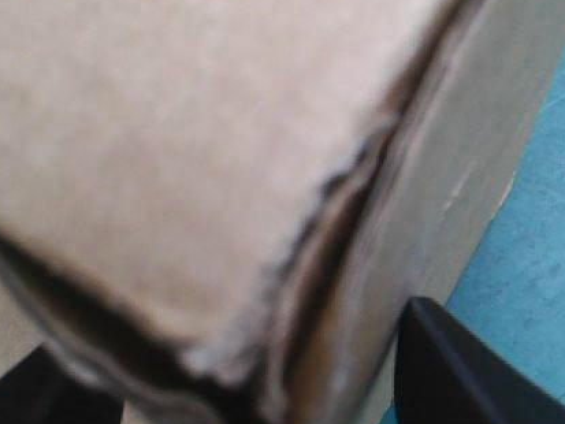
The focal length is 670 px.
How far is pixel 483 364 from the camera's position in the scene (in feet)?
0.317

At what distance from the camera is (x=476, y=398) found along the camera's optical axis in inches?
3.48

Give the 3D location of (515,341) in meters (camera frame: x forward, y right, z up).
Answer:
(0.225, 0.074, -0.041)

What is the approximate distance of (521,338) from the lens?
0.225 meters

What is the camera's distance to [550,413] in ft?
0.280

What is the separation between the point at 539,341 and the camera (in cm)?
22.4

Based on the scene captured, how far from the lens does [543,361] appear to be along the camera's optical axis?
0.730 feet

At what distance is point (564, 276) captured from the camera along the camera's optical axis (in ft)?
0.742

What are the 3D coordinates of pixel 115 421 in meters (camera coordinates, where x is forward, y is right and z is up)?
(0.116, -0.028, -0.035)

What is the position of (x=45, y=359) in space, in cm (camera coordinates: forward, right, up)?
(9.6, -3.3, -2.1)

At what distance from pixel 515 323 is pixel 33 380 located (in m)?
0.175

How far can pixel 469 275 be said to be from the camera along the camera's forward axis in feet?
0.762

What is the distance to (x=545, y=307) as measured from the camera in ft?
0.739
